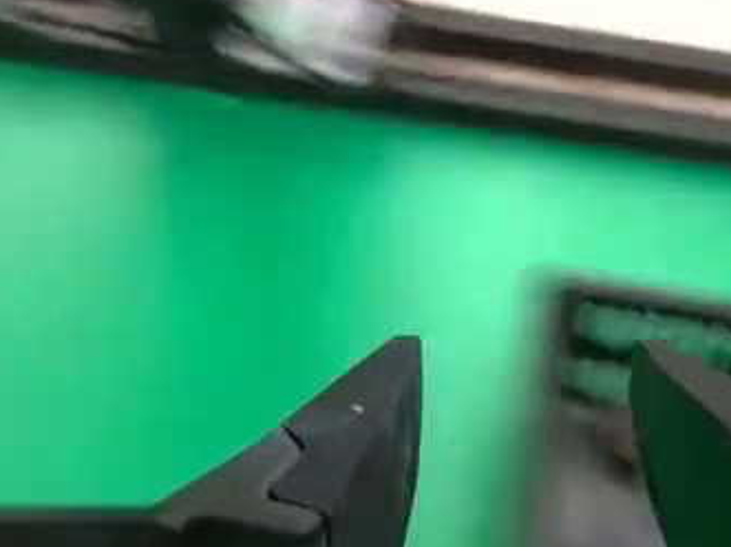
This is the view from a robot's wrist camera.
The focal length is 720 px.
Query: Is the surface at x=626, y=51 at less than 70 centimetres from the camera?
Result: Yes
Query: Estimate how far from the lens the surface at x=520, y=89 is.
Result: 33.5 centimetres
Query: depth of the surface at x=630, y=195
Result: 30.6 centimetres
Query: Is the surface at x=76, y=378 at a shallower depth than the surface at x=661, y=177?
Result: Yes
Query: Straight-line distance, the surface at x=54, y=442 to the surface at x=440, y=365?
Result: 12.8 centimetres
